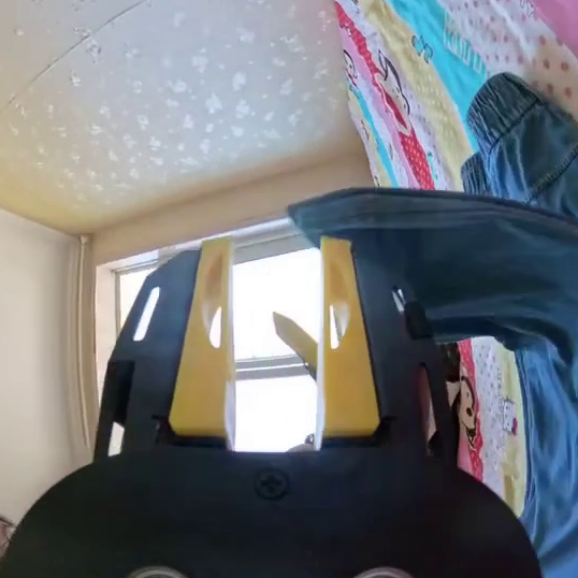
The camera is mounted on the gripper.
### In this picture, how far from the camera is the spot at pixel 64,314? I need it in feet.
6.2 feet

### Length of the straight line joining the spot at pixel 64,152 and the spot at pixel 70,259? I need it in feet.
3.9 feet

### Can you tell how far the spot at pixel 70,259 is from the camera? I need it in feet.
6.5 feet

